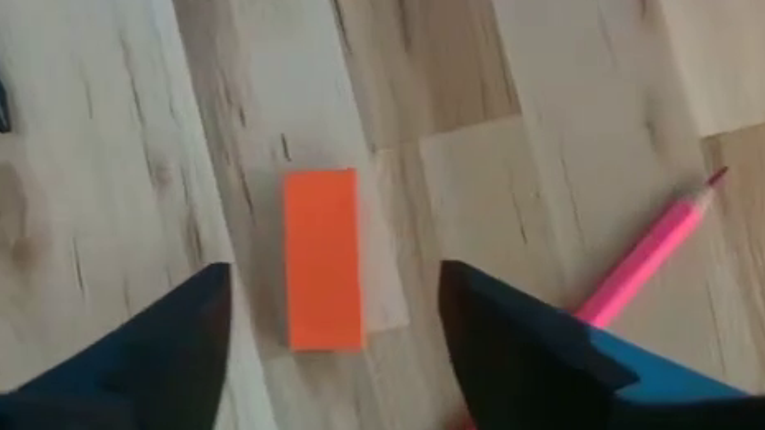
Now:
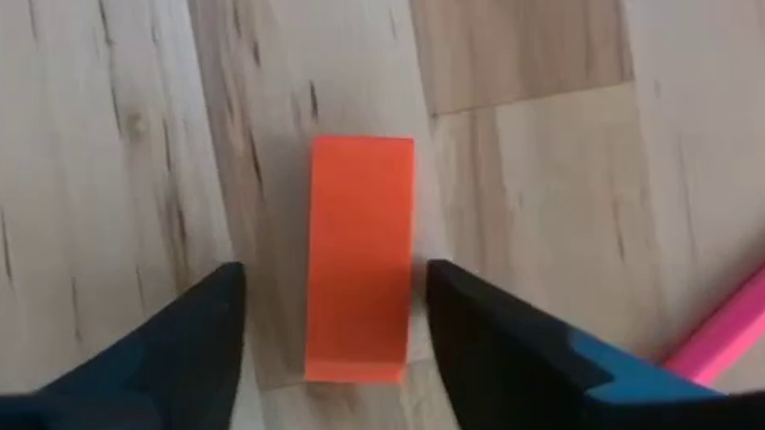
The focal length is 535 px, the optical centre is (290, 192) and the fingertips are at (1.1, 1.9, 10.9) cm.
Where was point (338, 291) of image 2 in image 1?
[309, 283]
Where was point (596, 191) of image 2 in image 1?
[501, 195]
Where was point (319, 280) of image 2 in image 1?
[295, 276]
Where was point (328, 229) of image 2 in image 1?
[299, 238]
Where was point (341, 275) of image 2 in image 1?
[310, 271]
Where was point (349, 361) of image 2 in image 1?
[323, 335]
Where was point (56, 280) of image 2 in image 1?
[113, 287]
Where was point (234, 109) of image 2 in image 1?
[230, 158]
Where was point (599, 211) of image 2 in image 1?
[505, 209]
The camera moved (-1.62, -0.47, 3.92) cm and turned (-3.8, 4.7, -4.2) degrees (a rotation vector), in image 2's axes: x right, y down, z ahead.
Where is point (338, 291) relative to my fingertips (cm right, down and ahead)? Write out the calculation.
Match in image 1: (309, 283)
Lens distortion: small
With the camera's turn undone = (309, 283) rotated by (3.8, -4.7, 4.2) degrees = (260, 246)
Disparity in x = 260 - 338 = -78 px
Pixels from centre = 260 - 290 = -30 px
Depth = (focal length * move right - pixels from centre * move ahead) / disparity = (535 * (-1.62) - (-30) * 3.92) / (-78) = (-866.7 - (-117.6)) / (-78) = -749.1 / (-78) = 9.6 cm
Right of the camera = (x - centre x) * depth / focal length = (338 - 290) * 9.6 / 535 = 0.9 cm
Down from the camera = (y - centre y) * depth / focal length = (291 - 192) * 9.6 / 535 = 1.8 cm
From the fingertips = (right, down, depth) - fingertips = (0.9, 1.8, 9.6) - (1.1, 1.9, 10.9) = (-0.2, -0.1, -1.3) cm
Between the fingers? yes
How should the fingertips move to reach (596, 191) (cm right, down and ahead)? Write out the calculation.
Match in image 1: (501, 195)
Lens distortion: small
With the camera's turn undone = (501, 195) rotated by (3.8, -4.7, 4.2) degrees = (452, 173)
Disparity in x = 452 - 596 = -144 px
Pixels from centre = 452 - 290 = 162 px
Depth = (focal length * move right - pixels from centre * move ahead) / disparity = (535 * (-1.62) - 162 * 3.92) / (-144) = (-866.7 - 635.04) / (-144) = -1501.74 / (-144) = 10.4 cm
Right of the camera = (x - centre x) * depth / focal length = (596 - 290) * 10.4 / 535 = 5.9 cm
Down from the camera = (y - centre y) * depth / focal length = (191 - 192) * 10.4 / 535 = 0.0 cm
From the fingertips = (right, down, depth) - fingertips = (5.9, 0.0, 10.4) - (1.1, 1.9, 10.9) = (4.8, -1.9, -0.5) cm
Between the fingers? no
